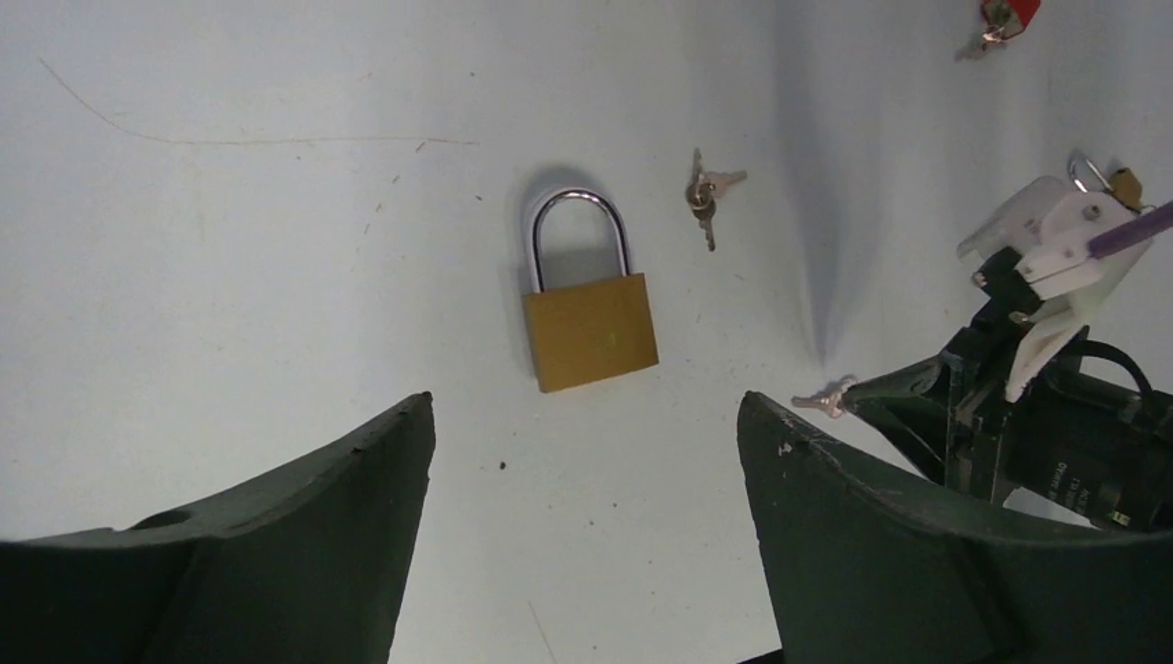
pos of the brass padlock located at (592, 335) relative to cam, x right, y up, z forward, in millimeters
[1, -1, 301]

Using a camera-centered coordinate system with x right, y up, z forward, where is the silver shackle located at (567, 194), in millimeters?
[-12, 71, 306]

